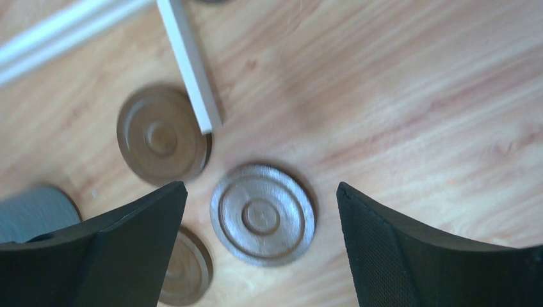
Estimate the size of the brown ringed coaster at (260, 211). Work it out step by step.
Physical span ≈ 10.9 cm
Opposite edges: (212, 199), (314, 233)
Apparent span = √((314 − 212)² + (233 − 199)²) = 108 px
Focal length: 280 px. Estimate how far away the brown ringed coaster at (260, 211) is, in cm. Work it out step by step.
Distance from the camera = focal length × physical span / apparent span = 280 × 10.9 / 108 = 28.3 cm
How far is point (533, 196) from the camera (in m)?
0.215
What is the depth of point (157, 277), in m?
0.114
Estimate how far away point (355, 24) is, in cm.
22.3
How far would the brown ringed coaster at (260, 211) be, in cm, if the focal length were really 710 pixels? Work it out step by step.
Distance from the camera = focal length × physical span / apparent span = 710 × 10.9 / 108 = 71.7 cm
